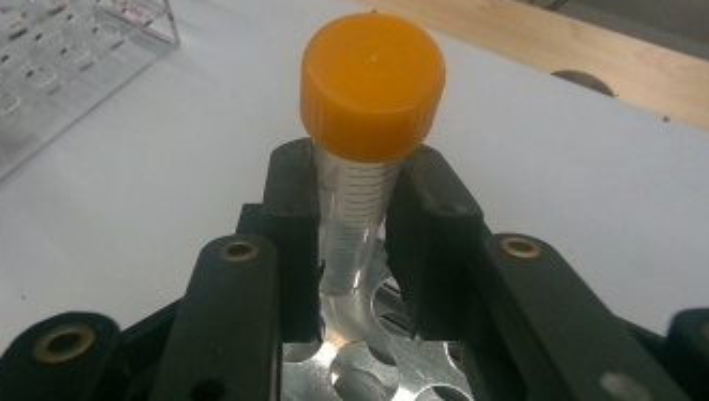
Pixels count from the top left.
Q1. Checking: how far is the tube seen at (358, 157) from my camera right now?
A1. 2.9 inches

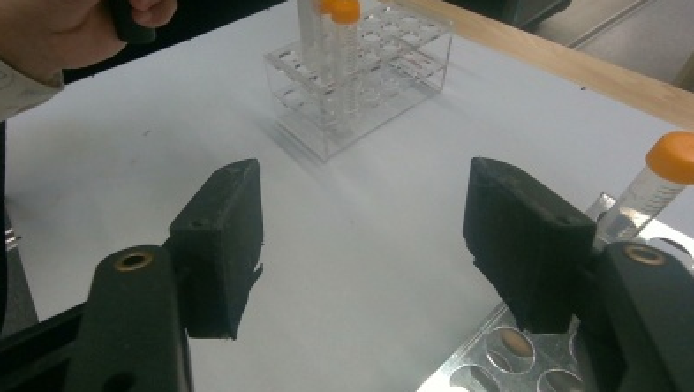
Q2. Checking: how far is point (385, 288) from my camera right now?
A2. 10.2 inches

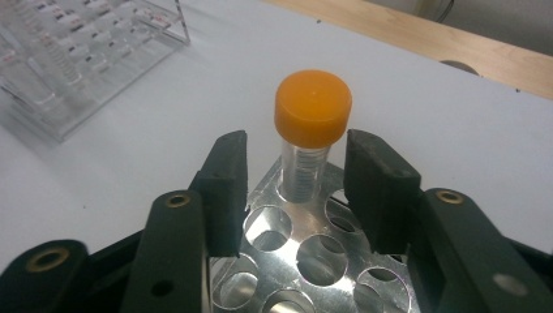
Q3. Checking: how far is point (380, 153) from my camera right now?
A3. 3.3 inches

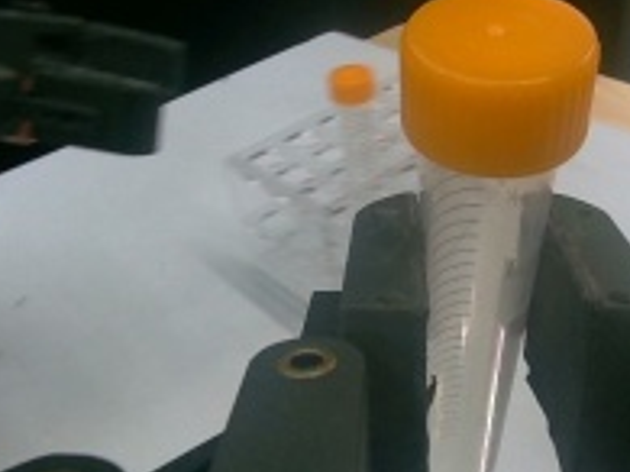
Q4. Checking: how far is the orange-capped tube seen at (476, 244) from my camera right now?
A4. 3.1 inches

